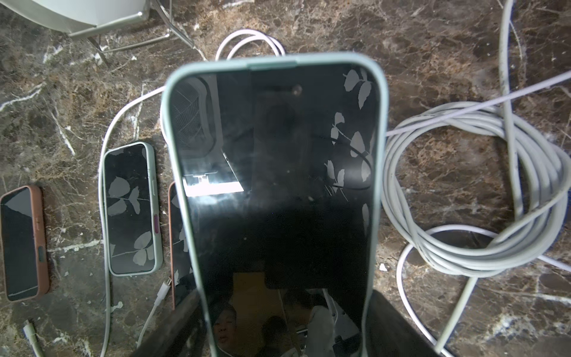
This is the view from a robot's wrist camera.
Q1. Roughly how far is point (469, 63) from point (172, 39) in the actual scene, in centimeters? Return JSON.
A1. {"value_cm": 33.3}

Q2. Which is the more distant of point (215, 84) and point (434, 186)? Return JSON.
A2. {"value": "point (434, 186)"}

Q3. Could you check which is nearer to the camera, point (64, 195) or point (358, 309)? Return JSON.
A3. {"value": "point (358, 309)"}

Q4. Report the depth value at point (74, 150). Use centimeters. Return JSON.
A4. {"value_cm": 29.0}

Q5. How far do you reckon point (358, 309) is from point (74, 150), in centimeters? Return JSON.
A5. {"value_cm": 40.5}

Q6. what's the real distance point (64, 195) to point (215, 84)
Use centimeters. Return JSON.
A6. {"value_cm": 37.3}

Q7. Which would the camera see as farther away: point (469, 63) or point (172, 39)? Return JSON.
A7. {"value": "point (172, 39)"}

